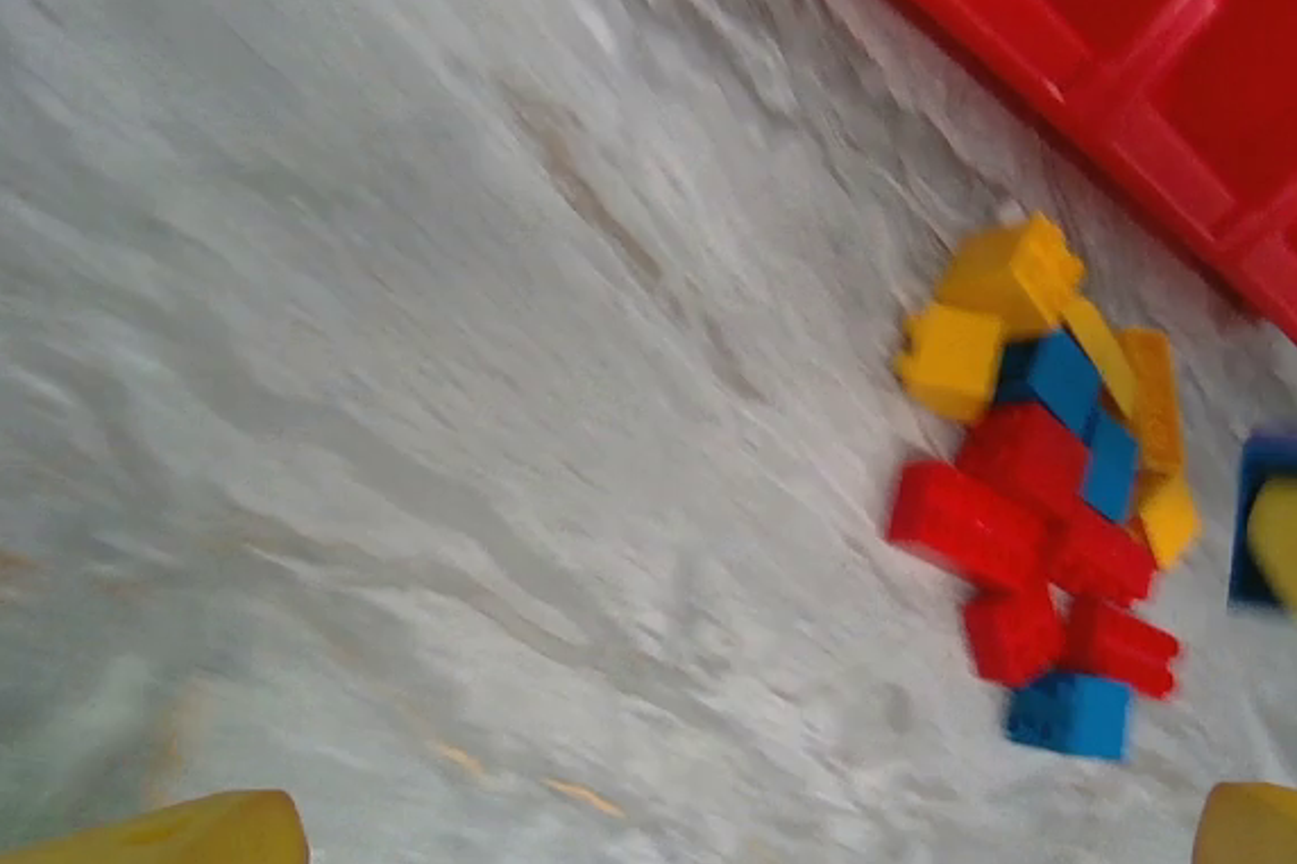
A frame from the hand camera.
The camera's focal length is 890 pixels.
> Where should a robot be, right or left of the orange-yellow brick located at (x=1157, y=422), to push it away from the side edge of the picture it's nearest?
Right.
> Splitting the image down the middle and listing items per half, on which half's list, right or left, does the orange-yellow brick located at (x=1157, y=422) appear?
Right.
